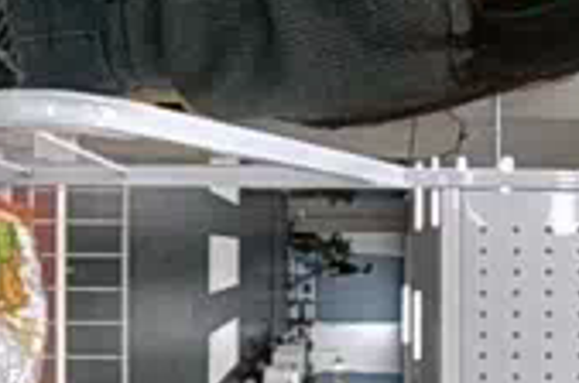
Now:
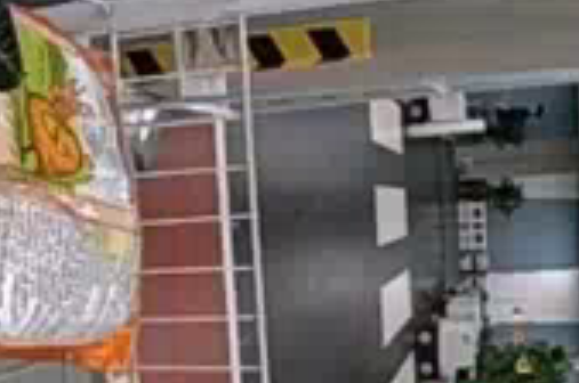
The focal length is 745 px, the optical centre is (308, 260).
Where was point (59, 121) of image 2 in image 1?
[13, 273]
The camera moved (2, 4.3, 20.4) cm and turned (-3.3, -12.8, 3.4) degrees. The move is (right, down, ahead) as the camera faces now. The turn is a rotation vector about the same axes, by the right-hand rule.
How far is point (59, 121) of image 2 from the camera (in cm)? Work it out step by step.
Same point in image 1: (13, 273)
Lens distortion: small
With the camera's turn undone = (13, 273) rotated by (3.3, 12.8, -3.4) degrees = (193, 242)
Disparity in x = 193 − 59 = 134 px
Pixels from centre = 193 − 308 = -115 px
Depth = (focal length × move right − pixels from centre × move ahead) / disparity = (745 × 2 − (-115) × 20.4) / 134 = (1490 − (-2346)) / 134 = 3836 / 134 = 28.6 cm
